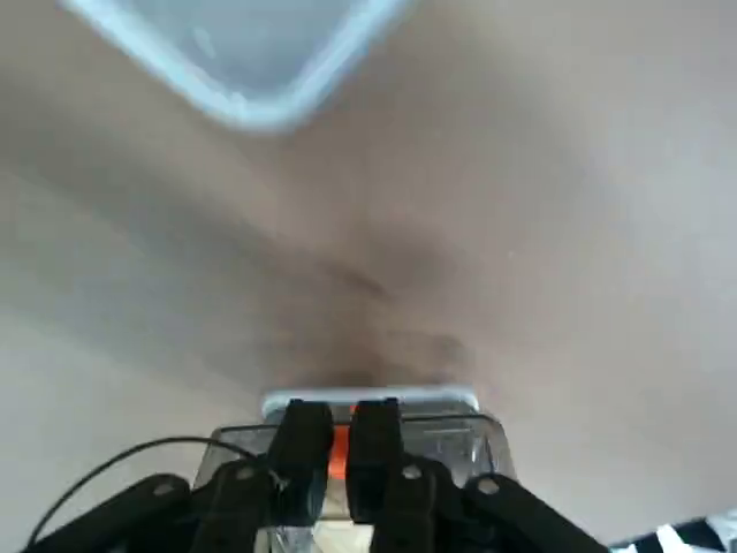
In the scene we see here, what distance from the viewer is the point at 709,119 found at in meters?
0.164

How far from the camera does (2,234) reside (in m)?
0.199

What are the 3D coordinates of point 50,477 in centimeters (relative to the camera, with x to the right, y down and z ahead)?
(-24.3, 14.8, 33.4)

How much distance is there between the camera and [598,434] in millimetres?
292

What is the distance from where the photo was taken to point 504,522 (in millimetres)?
86

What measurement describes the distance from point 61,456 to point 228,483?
0.301m

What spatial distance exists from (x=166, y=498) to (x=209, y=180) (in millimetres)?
127

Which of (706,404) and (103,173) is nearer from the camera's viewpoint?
(103,173)

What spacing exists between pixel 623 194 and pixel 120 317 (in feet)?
0.808

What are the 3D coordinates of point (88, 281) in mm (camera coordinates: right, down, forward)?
(-139, 0, 216)

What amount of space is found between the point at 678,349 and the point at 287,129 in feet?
0.762

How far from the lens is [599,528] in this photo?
37.9cm

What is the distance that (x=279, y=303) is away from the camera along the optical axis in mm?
223

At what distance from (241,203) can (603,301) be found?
0.178 meters

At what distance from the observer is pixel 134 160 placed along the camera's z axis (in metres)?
0.177

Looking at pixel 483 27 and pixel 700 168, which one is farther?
pixel 700 168

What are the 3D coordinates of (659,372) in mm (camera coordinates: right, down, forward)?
(164, 52, 252)

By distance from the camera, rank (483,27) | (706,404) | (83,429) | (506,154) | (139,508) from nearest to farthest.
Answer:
(139,508), (483,27), (506,154), (706,404), (83,429)

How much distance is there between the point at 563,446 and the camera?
301 millimetres

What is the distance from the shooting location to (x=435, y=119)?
6.51 inches

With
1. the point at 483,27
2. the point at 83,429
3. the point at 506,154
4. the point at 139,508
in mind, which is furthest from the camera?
the point at 83,429

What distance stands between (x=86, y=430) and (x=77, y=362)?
72 mm

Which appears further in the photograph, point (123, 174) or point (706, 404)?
point (706, 404)
